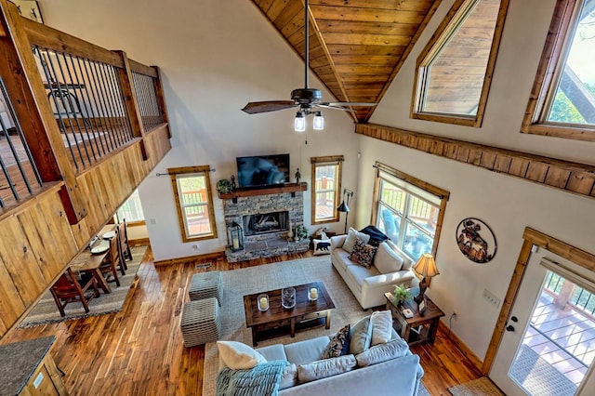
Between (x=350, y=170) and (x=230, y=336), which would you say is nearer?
(x=230, y=336)

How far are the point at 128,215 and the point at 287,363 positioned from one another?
598 centimetres

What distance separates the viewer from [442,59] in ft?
13.1

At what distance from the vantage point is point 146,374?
12.2 feet

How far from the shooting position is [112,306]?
4918 mm

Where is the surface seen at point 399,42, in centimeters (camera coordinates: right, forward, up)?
(158, 421, 242)

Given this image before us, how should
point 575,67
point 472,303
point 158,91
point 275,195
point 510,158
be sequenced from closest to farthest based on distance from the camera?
point 575,67 → point 510,158 → point 472,303 → point 158,91 → point 275,195

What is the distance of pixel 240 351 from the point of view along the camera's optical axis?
285 centimetres

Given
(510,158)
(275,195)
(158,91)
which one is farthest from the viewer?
(275,195)

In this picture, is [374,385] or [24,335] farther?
[24,335]

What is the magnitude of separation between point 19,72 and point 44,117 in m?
0.22

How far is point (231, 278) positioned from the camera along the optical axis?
565 cm

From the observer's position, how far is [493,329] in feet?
11.2

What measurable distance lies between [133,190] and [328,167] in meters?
4.52

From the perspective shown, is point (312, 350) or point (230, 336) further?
point (230, 336)

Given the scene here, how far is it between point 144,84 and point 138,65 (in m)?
0.59

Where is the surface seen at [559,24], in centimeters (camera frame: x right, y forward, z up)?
(241, 250, 160)

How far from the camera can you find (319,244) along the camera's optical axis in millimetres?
6418

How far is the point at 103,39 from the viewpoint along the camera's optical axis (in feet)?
15.1

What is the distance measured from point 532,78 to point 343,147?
3.90 meters

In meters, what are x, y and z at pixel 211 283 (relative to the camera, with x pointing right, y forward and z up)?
(-1.48, 4.67, -1.46)

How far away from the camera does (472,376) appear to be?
3.55m

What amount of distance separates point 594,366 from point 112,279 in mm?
7308
